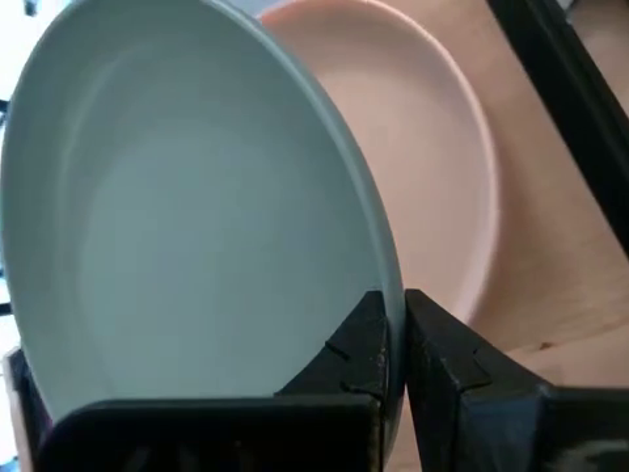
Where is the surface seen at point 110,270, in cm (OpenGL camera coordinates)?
(-8.3, -1.4, -18.2)

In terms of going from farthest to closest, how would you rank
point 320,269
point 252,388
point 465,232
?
point 465,232
point 252,388
point 320,269

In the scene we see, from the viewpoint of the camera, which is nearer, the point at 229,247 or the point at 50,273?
the point at 229,247

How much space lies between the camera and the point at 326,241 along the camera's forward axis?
4.82 inches

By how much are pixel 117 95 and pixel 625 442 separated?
174mm

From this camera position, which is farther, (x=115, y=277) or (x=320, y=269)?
(x=115, y=277)

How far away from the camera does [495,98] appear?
16.7cm

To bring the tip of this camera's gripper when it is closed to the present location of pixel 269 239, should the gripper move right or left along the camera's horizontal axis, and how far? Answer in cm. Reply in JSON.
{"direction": "left", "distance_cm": 3.5}

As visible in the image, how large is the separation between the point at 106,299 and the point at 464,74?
0.178 meters

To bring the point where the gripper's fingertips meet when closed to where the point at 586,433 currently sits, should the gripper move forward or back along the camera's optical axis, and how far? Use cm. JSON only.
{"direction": "back", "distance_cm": 7.4}

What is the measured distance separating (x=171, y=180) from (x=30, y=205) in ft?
0.241

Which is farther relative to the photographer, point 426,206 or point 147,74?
point 426,206

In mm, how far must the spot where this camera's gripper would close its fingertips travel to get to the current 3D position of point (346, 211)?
29

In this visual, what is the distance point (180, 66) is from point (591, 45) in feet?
0.887

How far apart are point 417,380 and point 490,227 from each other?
10.1cm

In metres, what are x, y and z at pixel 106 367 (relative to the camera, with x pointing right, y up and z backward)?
(-0.087, -0.055, -0.185)

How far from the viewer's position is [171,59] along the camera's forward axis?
0.142 metres

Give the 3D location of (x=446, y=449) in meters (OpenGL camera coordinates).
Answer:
(0.021, -0.034, -0.066)

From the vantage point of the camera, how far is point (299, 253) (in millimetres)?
130

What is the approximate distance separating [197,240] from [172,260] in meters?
0.016

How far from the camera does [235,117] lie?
135mm

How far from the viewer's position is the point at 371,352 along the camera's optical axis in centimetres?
7.1

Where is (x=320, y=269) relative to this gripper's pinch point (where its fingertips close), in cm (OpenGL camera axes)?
(-1.9, 0.9, -1.8)

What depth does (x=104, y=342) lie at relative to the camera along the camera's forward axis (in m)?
0.187

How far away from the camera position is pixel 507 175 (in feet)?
0.541

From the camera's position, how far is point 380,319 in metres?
0.086

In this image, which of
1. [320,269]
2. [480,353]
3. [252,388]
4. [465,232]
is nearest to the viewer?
[480,353]
